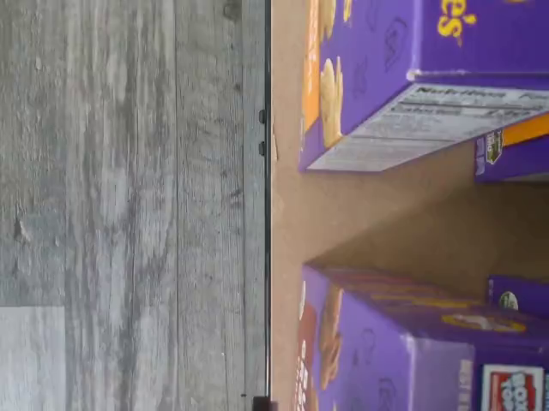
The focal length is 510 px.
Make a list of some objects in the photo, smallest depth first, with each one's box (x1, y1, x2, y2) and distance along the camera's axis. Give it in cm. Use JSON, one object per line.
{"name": "purple cracker box", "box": [299, 0, 549, 172], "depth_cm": 12.2}
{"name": "purple cracker box", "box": [475, 130, 549, 182], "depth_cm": 25.3}
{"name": "purple cracker box", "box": [488, 275, 549, 318], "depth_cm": 26.4}

